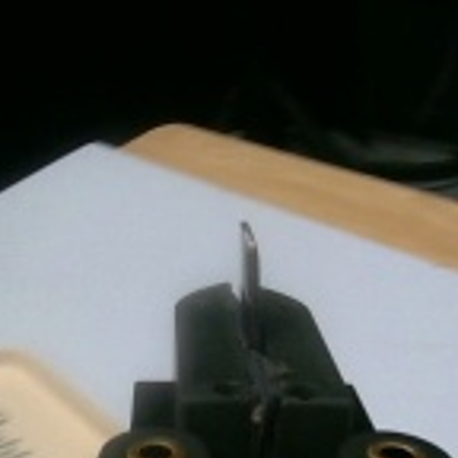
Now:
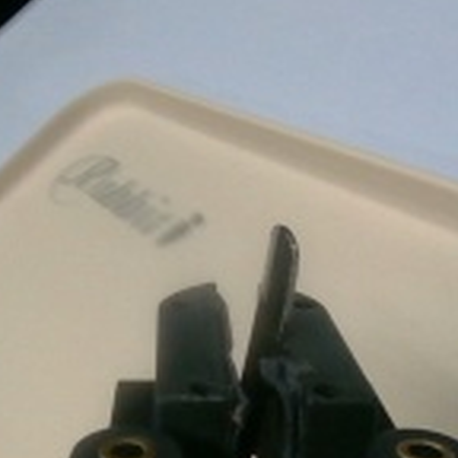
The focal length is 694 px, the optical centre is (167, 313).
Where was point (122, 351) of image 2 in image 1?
out of view
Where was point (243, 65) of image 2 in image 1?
[106, 364]
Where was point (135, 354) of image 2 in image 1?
out of view
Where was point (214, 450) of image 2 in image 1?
on the gripper
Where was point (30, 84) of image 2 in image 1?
out of view
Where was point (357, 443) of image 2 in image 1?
on the gripper
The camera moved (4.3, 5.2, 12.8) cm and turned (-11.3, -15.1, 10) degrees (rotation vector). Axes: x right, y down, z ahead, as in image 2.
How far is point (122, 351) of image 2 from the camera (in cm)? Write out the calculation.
Same point in image 1: out of view, so can't triangulate
Depth ≈ 23.4 cm
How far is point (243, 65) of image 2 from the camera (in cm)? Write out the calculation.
Same point in image 1: (106, 364)
Lens distortion: small
Corrected for the turn = (106, 364) rotated by (11.3, 15.1, -10) degrees = (288, 220)
Shift in y = 220 − 65 = 155 px
Pixels from centre = 220 − 313 = -93 px
Depth = (focal length × move down − pixels from centre × move ahead) ÷ shift = (694 × 5.2 − (-93) × 12.8) ÷ 155 = (3608.8 − (-1190.4)) ÷ 155 = 4799.2 ÷ 155 = 31.0 cm
